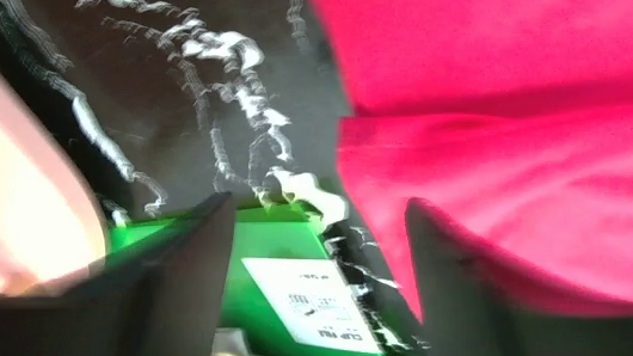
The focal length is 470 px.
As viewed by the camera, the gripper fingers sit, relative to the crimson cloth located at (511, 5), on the left.
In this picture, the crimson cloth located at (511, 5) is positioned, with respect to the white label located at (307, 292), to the right.
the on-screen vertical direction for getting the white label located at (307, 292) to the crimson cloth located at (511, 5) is up
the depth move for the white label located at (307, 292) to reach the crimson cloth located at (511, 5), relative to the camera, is closer
